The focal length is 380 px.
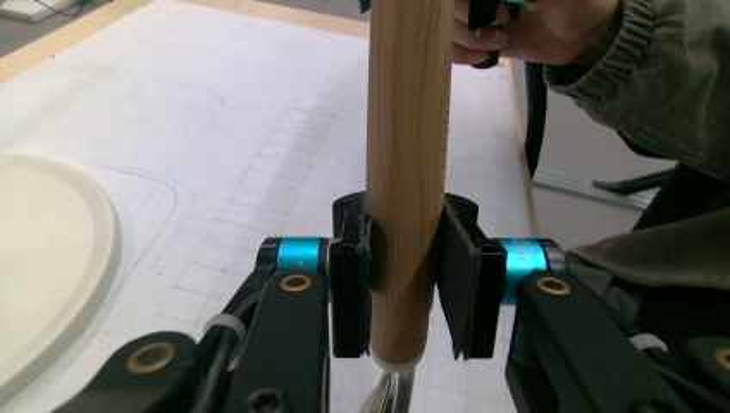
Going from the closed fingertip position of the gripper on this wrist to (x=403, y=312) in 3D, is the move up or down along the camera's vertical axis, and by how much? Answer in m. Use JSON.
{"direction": "down", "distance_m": 0.020}

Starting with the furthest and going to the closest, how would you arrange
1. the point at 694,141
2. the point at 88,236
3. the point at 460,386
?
the point at 694,141 → the point at 88,236 → the point at 460,386

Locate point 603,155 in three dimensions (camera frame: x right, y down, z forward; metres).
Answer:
(0.991, -0.209, 1.545)

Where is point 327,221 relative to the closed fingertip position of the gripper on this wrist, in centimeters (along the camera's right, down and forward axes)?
(-3.8, 0.4, 17.6)

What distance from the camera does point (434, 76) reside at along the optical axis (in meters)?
0.083

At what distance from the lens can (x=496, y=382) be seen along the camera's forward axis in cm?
22.2

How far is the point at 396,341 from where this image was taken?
0.098 meters

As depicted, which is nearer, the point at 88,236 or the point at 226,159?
the point at 88,236

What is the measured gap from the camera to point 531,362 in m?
0.069

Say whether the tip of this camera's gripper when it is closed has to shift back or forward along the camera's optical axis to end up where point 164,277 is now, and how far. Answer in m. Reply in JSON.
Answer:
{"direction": "forward", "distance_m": 0.128}

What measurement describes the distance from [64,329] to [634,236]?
1.775 feet

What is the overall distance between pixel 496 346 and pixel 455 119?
0.251m

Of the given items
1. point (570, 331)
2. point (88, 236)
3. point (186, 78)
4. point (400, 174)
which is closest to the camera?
point (570, 331)

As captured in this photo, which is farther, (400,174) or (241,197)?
(241,197)

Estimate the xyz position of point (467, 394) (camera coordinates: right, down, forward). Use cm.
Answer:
(5.9, 11.0, 21.5)

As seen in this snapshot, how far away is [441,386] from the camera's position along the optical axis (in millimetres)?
217

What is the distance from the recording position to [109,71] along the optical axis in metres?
0.390

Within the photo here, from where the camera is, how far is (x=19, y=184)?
0.866 ft

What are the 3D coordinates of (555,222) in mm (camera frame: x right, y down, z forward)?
(647, 58, 1268)

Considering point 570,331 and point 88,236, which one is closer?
point 570,331

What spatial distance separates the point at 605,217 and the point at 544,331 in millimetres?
1500

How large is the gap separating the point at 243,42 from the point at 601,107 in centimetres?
40.3

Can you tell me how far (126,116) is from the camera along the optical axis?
1.133ft

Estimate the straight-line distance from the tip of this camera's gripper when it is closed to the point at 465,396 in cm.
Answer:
15.2

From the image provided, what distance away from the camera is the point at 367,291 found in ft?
0.262

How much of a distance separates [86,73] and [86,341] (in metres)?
0.305

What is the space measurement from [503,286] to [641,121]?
324mm
